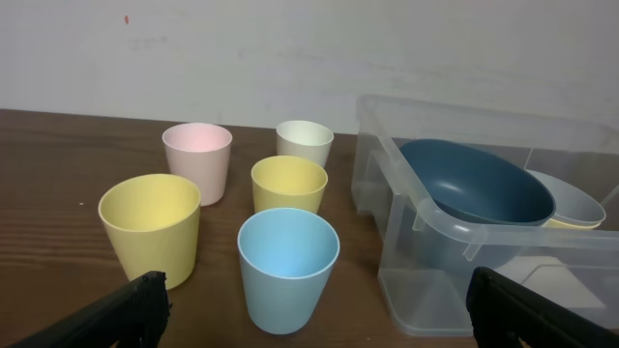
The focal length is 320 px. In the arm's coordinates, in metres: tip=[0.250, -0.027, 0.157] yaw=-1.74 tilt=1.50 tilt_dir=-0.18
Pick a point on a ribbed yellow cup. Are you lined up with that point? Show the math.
Ribbed yellow cup: pixel (288, 178)
Spot straight below the gripper: below the picture
Error right in the picture ≈ -0.010 m
Error up in the picture ≈ 0.236 m
Picture right, in the arm's axes = (cos(yaw), sin(yaw)) = (cos(-1.74), sin(-1.74)) = (-0.168, -0.986)
Picture up, in the arm's axes = (-sin(yaw), cos(yaw)) = (0.986, -0.168)
Move = error right × picture right + error up × picture up = -0.010 × (-0.168, -0.986) + 0.236 × (0.986, -0.168) = (0.234, -0.030) m
Target = tip + move = (0.250, -0.027) + (0.234, -0.030) = (0.484, -0.057) m
Length of the move = √(0.234² + (-0.030)²) = 0.236 m
Lined up (within 0.02 m)? 0.236 ≥ 0.02, so no
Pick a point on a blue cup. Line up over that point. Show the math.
Blue cup: pixel (288, 241)
Spot straight below the gripper: below the picture
Error right in the picture ≈ -0.002 m
Error up in the picture ≈ 0.145 m
Picture right, in the arm's axes = (cos(yaw), sin(yaw)) = (cos(-1.74), sin(-1.74)) = (-0.168, -0.986)
Picture up, in the arm's axes = (-sin(yaw), cos(yaw)) = (0.986, -0.168)
Move = error right × picture right + error up × picture up = -0.002 × (-0.168, -0.986) + 0.145 × (0.986, -0.168) = (0.143, -0.022) m
Target = tip + move = (0.250, -0.027) + (0.143, -0.022) = (0.393, -0.049) m
Length of the move = √(0.143² + (-0.022)²) = 0.145 m
Lined up to begin with (within 0.02 m)? 0.145 ≥ 0.02, so no
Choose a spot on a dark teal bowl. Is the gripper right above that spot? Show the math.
Dark teal bowl: pixel (482, 189)
Spot straight below the gripper: below the picture
Error right in the picture ≈ 0.237 m
Error up in the picture ≈ 0.272 m
Picture right, in the arm's axes = (cos(yaw), sin(yaw)) = (cos(-1.74), sin(-1.74)) = (-0.168, -0.986)
Picture up, in the arm's axes = (-sin(yaw), cos(yaw)) = (0.986, -0.168)
Move = error right × picture right + error up × picture up = 0.237 × (-0.168, -0.986) + 0.272 × (0.986, -0.168) = (0.228, -0.279) m
Target = tip + move = (0.250, -0.027) + (0.228, -0.279) = (0.478, -0.306) m
Length of the move = √(0.228² + (-0.279)²) = 0.360 m
Lined up (within 0.02 m)? 0.360 ≥ 0.02, so no
